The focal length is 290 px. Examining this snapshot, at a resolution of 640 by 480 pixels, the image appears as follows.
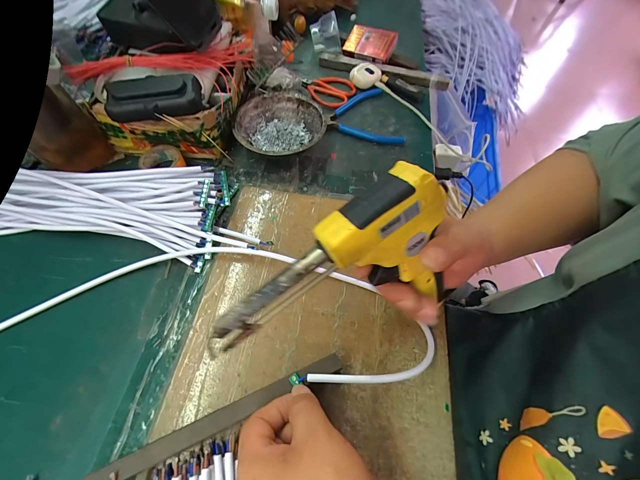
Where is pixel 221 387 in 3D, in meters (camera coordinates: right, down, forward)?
(-0.092, 0.137, 0.265)

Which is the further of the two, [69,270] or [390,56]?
[390,56]

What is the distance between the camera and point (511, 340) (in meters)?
0.25

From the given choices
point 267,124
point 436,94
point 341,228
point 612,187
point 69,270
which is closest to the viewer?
point 341,228

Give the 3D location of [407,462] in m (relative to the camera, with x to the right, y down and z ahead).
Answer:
(0.075, 0.189, 0.243)

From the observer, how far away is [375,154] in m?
0.42

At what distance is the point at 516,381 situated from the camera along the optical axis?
0.23 m

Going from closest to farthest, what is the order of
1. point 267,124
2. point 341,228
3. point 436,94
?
point 341,228, point 267,124, point 436,94

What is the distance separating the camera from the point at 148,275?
32.1 cm

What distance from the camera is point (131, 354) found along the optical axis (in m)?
0.28

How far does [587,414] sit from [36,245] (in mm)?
531

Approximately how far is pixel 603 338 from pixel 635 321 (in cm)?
1.9

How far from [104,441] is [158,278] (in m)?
0.15

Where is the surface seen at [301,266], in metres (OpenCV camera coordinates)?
(-0.012, 0.017, 0.179)

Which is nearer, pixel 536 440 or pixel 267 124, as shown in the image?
pixel 536 440

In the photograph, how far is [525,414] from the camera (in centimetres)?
20.5

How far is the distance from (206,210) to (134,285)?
113 millimetres

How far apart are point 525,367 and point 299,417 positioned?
183 mm

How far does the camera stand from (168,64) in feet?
1.24

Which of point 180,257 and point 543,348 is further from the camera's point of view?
point 180,257

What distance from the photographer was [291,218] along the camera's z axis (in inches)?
14.06

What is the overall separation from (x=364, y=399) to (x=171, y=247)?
26.4 centimetres

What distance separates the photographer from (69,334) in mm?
285
